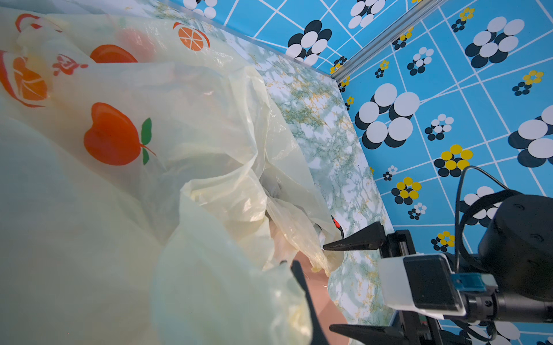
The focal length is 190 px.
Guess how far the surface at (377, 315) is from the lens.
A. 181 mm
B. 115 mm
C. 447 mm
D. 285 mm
C.
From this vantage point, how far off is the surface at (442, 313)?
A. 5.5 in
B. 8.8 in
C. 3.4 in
A.
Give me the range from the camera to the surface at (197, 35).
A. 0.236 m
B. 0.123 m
A.
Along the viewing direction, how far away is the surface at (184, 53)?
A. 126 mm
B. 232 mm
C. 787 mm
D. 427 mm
B.
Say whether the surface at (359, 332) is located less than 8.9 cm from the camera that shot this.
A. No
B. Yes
A.
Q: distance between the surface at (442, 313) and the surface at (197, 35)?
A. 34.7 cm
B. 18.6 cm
A.
